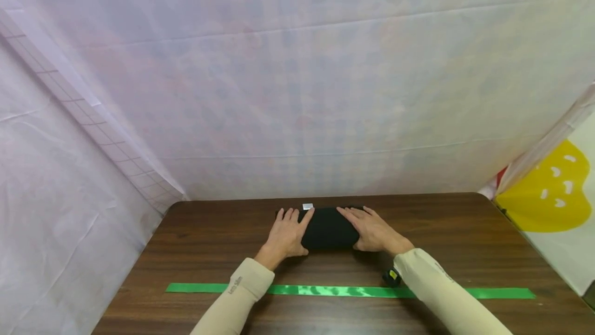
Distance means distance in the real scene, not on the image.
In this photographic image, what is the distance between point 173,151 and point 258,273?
15.61 inches

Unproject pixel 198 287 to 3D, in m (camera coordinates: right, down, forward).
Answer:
(-0.214, 0.308, 0.536)

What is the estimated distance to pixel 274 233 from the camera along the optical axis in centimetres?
52.2

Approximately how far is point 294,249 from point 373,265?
0.657 feet

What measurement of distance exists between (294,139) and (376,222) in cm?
28.3

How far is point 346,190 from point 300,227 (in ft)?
0.766

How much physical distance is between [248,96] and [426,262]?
47.8cm

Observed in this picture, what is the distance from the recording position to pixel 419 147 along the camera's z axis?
54.9 centimetres

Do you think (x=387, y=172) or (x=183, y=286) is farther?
(x=387, y=172)

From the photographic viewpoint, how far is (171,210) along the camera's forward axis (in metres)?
0.766

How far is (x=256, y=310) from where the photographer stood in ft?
1.586

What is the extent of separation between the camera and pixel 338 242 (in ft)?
1.946

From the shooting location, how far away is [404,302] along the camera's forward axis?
473mm

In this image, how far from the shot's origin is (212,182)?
0.683m

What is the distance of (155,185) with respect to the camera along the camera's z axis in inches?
25.18

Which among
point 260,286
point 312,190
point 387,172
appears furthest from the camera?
point 312,190

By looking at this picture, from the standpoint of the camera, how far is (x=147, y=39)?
38.1 centimetres

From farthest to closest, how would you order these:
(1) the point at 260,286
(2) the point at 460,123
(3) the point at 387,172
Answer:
(3) the point at 387,172
(2) the point at 460,123
(1) the point at 260,286

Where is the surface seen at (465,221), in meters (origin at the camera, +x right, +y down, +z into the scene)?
(0.485, 0.160, 0.628)

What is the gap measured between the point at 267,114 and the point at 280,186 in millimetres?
270

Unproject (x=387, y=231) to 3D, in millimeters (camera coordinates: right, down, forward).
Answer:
(211, 150, 490)

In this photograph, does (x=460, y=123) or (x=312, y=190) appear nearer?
(x=460, y=123)

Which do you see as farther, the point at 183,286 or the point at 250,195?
the point at 250,195
